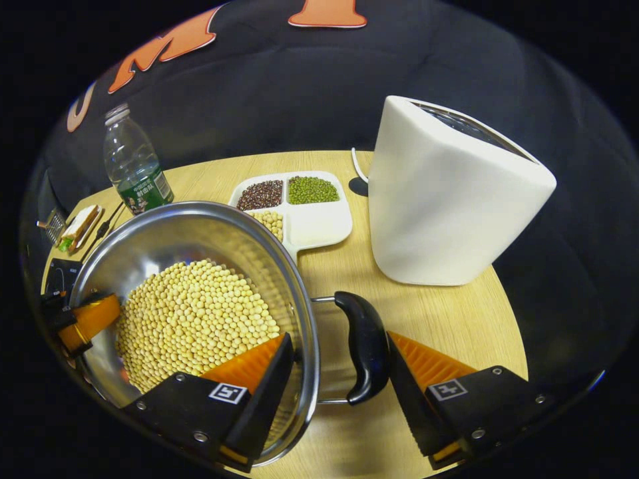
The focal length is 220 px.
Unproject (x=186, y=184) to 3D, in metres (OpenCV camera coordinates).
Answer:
(-0.277, -0.129, 0.366)

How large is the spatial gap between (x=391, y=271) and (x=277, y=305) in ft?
0.339

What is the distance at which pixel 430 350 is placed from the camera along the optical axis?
93 millimetres

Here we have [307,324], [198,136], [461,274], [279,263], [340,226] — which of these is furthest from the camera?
[198,136]

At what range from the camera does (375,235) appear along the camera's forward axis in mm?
203

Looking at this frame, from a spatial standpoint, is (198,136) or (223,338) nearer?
(223,338)

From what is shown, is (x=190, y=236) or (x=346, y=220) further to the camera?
(x=346, y=220)

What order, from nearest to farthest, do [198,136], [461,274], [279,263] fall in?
1. [279,263]
2. [461,274]
3. [198,136]

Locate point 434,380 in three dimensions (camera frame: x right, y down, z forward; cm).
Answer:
(5.0, 7.2, 6.4)

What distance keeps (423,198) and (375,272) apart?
0.112 meters

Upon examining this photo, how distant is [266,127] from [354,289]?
470mm

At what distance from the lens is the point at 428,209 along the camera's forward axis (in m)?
0.123

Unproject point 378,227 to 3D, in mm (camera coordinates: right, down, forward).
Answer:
(56, -13, 197)

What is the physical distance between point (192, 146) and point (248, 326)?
0.548 meters

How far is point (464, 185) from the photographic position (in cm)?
9.9

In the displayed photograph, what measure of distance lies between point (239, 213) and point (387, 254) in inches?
5.09

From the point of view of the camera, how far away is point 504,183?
0.087 m

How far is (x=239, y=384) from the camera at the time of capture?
7.1 cm

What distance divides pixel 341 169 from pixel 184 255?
0.303 m

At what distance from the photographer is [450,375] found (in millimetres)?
65

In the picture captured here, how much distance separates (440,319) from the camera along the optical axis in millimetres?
165

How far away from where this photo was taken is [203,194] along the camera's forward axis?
1.083ft

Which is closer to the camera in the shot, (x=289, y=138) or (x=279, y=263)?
(x=279, y=263)
